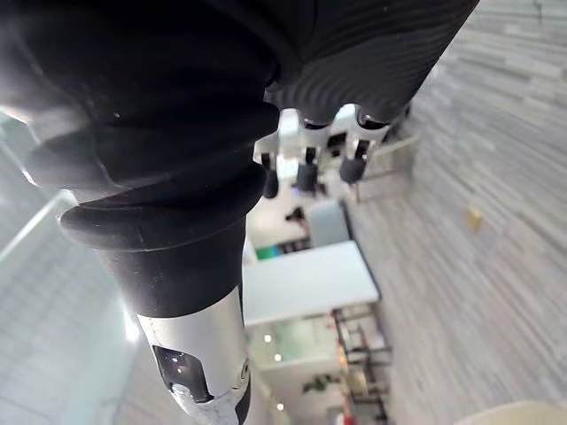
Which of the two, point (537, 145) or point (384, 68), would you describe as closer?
point (384, 68)

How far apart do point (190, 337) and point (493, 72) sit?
1337 millimetres

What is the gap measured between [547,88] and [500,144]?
0.26 meters

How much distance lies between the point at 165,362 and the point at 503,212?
4.589 feet

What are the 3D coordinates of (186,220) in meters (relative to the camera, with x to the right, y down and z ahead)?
(-0.019, 0.000, 0.055)

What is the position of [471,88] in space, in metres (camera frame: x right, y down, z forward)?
(0.791, -0.547, 1.080)

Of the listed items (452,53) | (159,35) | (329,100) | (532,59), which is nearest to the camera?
(159,35)

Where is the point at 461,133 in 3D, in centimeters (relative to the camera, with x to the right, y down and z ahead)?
(83.7, -41.0, 121.3)

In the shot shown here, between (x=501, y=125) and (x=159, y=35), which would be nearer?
(x=159, y=35)

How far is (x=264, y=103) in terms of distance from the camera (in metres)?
0.06

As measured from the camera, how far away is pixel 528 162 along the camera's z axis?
0.92m

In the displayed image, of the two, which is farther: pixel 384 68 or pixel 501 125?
pixel 501 125

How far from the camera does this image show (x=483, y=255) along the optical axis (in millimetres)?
1284

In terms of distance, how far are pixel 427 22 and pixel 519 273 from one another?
4.654ft

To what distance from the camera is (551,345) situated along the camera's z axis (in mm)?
1003

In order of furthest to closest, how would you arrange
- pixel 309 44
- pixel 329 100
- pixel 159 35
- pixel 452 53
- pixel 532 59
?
pixel 452 53, pixel 532 59, pixel 329 100, pixel 309 44, pixel 159 35

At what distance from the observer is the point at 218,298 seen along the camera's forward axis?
0.234 ft

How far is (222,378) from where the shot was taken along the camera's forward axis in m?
0.08

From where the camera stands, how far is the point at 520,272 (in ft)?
3.56

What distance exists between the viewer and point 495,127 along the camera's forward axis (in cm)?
102.1

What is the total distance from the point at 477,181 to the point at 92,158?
1488 mm

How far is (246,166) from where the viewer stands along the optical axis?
2.49 inches

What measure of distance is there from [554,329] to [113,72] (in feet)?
4.85
